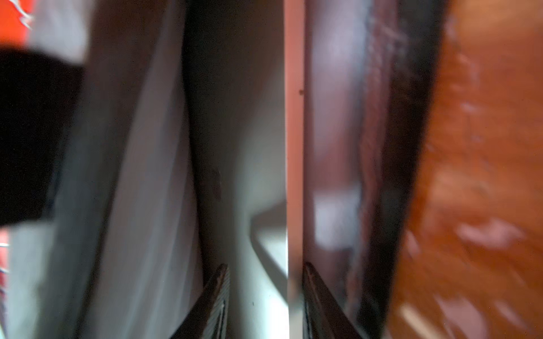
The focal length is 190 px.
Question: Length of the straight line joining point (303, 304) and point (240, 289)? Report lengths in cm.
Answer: 6.0 cm.

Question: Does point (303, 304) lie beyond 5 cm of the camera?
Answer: Yes.

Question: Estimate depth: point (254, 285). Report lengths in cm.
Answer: 12.5 cm.

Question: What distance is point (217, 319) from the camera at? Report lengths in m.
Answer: 0.073 m.

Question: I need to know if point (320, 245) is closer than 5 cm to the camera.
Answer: No.

